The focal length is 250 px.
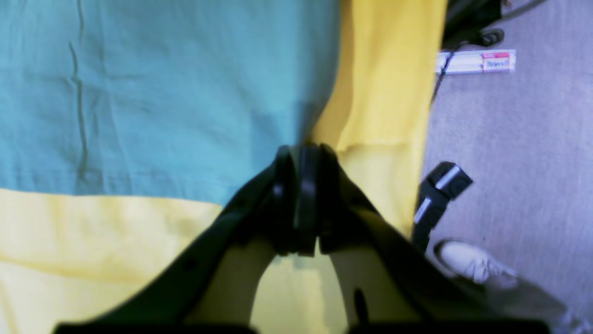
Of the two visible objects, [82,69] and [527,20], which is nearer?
[82,69]

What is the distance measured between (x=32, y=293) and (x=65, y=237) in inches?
2.58

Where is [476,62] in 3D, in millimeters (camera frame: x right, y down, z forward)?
(578, -354, 824)

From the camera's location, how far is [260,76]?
0.162 metres

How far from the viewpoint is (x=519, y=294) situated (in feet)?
2.533

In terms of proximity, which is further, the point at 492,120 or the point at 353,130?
the point at 492,120

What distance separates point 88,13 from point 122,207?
0.142 m

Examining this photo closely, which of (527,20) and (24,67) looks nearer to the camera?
(24,67)

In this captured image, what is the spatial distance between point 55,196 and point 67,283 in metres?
0.074

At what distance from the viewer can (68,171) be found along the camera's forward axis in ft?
0.635

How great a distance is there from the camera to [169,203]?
19.0 centimetres

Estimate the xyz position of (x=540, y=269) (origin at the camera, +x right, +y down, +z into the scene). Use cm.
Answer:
(89.9, 37.4, 93.1)

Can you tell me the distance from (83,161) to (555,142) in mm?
1225

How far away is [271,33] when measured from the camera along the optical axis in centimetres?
15.7

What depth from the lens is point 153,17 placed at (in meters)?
0.172

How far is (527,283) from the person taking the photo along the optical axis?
0.813 meters

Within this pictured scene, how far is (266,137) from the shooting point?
0.165 m

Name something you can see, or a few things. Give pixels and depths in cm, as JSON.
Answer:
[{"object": "strip", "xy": [474, 61], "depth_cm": 82.5}, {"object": "shoe", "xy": [473, 261], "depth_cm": 87.9}, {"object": "shirt", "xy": [163, 93], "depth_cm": 17.8}]
